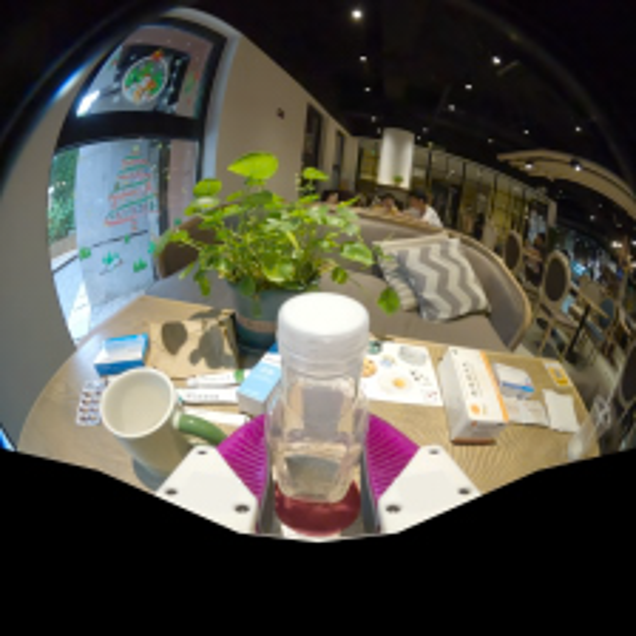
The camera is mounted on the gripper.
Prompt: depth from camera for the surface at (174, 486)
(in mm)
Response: 64 millimeters

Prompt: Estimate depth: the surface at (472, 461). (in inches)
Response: 9.2 inches

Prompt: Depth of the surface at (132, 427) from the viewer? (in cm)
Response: 18.2 centimeters

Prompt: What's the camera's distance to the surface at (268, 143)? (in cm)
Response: 195.1 centimeters

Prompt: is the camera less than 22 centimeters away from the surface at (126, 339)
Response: no

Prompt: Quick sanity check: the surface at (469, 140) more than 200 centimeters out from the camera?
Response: yes

